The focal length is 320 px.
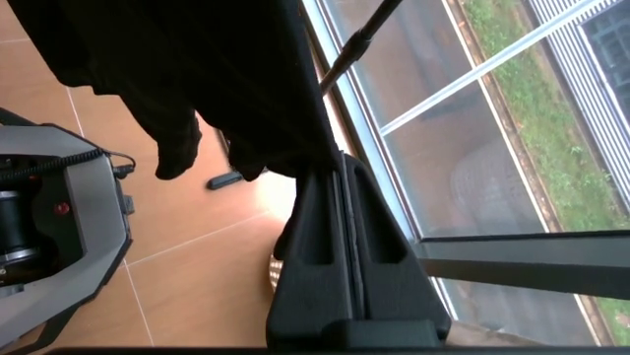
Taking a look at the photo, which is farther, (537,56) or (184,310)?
(184,310)

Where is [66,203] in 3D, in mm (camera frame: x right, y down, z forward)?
(-606, 64, 767)

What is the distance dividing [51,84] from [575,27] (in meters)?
1.491

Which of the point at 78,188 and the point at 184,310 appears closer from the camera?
the point at 78,188

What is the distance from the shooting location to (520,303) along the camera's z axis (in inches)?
38.22

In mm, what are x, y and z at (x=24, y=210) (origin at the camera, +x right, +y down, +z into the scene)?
(-705, 80, 760)

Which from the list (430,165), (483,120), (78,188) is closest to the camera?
(78,188)

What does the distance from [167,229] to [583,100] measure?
122.6 cm

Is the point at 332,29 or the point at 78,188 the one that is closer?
the point at 78,188

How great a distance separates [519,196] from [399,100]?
55.3 cm

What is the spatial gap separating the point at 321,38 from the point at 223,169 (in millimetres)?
735

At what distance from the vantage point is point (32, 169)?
0.752 m

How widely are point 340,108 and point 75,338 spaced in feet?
3.981

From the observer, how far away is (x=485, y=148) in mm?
993

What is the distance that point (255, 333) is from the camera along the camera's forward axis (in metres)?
1.082

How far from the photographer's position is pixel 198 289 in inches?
41.01

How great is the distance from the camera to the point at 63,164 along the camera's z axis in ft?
2.530

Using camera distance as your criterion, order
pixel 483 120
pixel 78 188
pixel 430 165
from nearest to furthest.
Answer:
pixel 78 188
pixel 483 120
pixel 430 165

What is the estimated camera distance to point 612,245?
692 mm

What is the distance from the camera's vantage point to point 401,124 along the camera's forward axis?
128.5cm

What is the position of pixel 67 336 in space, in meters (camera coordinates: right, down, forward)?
(-0.696, 0.450, 0.883)

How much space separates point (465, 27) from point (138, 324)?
1.341 m

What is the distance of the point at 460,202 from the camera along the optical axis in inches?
44.95
